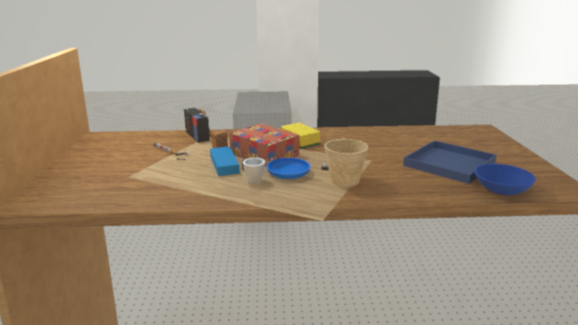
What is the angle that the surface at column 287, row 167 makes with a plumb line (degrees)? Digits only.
88
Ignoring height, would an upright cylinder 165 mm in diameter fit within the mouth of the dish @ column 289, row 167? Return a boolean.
false
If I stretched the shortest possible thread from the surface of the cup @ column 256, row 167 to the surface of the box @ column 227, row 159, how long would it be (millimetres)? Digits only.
36
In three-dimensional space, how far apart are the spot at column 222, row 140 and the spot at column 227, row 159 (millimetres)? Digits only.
115
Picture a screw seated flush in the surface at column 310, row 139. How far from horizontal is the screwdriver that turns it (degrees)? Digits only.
0
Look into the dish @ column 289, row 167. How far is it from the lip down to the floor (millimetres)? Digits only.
14
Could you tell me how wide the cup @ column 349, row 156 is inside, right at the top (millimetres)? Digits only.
90
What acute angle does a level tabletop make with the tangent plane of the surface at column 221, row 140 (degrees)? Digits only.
90
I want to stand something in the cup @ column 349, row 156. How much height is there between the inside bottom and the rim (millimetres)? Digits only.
79
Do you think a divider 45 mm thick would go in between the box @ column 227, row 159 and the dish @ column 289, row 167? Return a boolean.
true
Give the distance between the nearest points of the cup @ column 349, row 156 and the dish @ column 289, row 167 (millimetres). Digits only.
49
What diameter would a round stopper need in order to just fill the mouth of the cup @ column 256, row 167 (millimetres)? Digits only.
41
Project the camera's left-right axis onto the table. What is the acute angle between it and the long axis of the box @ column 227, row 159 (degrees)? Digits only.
73
